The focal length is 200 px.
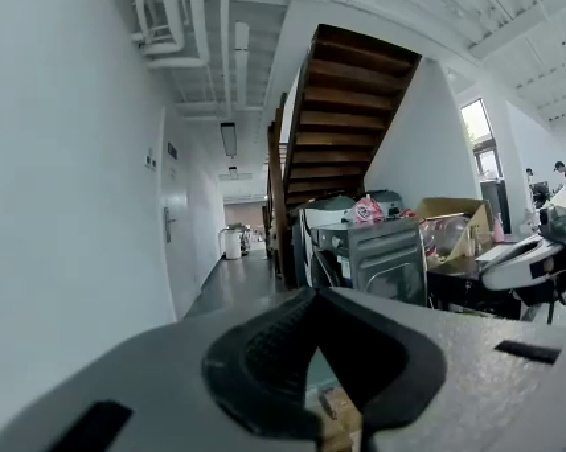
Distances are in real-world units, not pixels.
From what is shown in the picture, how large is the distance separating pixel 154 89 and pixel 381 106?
7.867 ft

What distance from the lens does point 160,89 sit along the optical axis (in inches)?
60.61

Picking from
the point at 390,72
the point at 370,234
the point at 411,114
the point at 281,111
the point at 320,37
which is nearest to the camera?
the point at 370,234

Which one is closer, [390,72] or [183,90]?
[390,72]

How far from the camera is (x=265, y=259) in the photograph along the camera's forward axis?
4930 mm

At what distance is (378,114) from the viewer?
206.9cm

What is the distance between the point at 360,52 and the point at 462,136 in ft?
4.27

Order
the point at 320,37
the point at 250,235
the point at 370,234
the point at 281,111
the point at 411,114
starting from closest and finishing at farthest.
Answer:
the point at 370,234 < the point at 320,37 < the point at 411,114 < the point at 281,111 < the point at 250,235

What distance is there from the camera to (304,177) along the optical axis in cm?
269.0

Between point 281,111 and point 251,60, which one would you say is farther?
point 281,111

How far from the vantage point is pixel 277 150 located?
111.25 inches

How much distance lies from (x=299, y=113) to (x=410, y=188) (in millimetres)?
1577

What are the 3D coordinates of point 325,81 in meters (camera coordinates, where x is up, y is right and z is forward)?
(1.441, 0.396, 1.641)

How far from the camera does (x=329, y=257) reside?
3.899 feet

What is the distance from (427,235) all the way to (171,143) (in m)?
2.61

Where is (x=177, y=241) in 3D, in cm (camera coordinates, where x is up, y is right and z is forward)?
(-19.0, -116.2, 216.6)

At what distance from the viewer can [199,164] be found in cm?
345.1

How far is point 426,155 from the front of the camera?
1754mm

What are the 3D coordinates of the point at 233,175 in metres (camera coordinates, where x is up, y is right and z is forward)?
(1.238, -1.252, 4.864)

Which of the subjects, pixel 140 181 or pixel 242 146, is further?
pixel 242 146

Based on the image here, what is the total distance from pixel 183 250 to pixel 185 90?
6.195 ft

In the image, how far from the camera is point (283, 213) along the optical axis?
2889mm

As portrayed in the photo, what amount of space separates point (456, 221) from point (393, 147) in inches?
54.99
